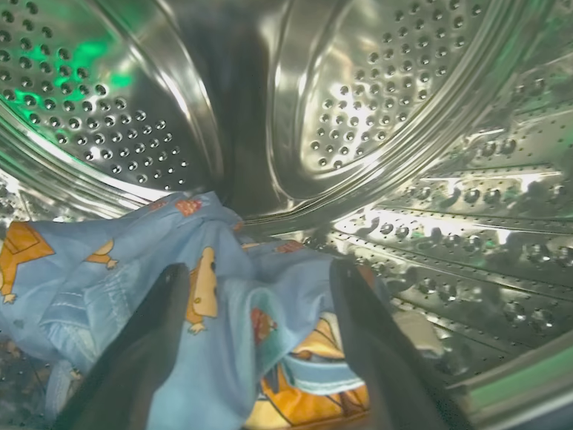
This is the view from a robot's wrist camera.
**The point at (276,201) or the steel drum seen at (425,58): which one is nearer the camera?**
The steel drum seen at (425,58), it seems.

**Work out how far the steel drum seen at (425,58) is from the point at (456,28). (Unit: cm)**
My estimate is 3.2 cm.

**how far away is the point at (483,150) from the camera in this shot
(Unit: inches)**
Roughly 11.9 in from the viewpoint.

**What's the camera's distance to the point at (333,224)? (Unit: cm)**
About 38.3 cm.

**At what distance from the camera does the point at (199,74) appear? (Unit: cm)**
About 28.4 cm.

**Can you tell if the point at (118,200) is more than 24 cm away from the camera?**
yes

